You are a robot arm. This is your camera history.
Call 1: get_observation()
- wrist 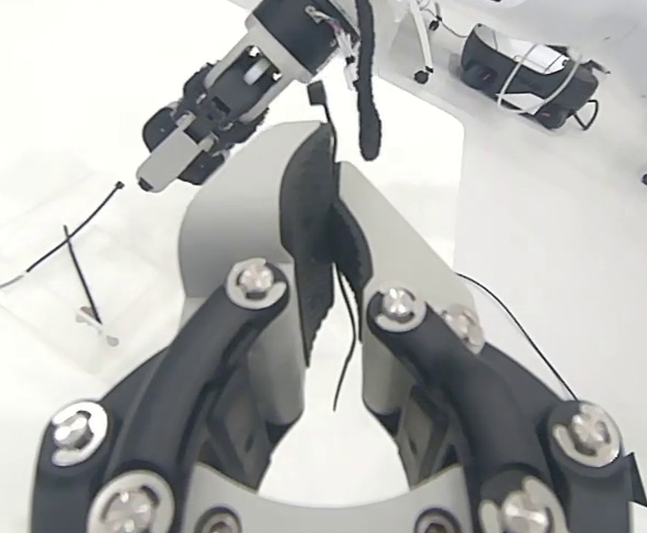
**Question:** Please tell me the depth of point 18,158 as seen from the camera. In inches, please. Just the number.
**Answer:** 15.6

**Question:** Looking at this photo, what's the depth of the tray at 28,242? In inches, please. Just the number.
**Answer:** 13.9

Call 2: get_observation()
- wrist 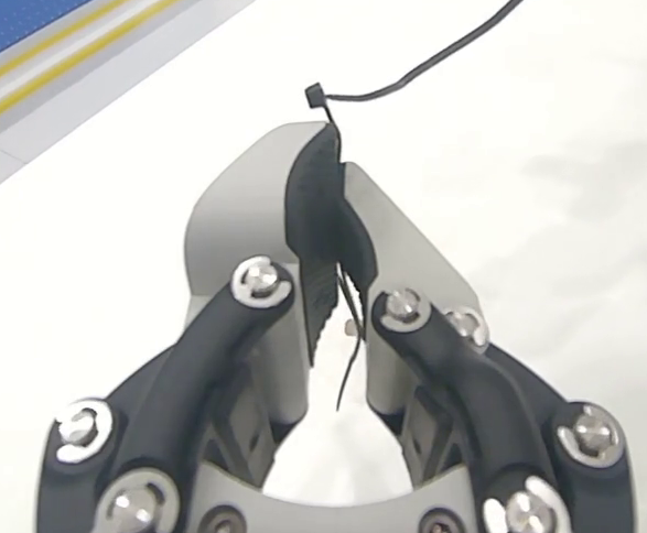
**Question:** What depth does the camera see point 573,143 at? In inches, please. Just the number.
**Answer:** 13.7

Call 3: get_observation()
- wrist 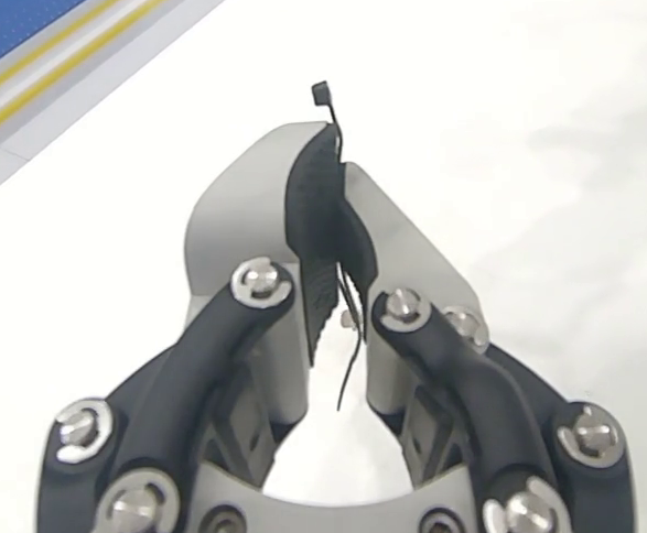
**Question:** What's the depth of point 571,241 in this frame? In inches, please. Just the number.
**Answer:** 10.9

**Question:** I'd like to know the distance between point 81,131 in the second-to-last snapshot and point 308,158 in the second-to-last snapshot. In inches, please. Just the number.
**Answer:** 17.6

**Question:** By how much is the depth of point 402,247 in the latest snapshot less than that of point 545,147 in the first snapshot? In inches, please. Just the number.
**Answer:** 93.2

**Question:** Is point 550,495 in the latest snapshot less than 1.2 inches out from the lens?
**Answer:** No.

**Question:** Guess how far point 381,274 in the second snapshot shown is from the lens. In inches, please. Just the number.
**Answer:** 3.8

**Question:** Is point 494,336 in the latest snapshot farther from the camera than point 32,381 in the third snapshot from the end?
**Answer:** No.

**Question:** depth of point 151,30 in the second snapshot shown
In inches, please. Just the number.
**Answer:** 78.9

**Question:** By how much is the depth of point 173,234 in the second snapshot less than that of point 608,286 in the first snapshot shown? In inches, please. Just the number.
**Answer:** 58.1

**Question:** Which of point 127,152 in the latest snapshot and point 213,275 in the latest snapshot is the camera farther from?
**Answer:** point 127,152 in the latest snapshot

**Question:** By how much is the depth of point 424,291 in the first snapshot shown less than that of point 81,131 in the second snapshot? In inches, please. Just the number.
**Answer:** 15.1

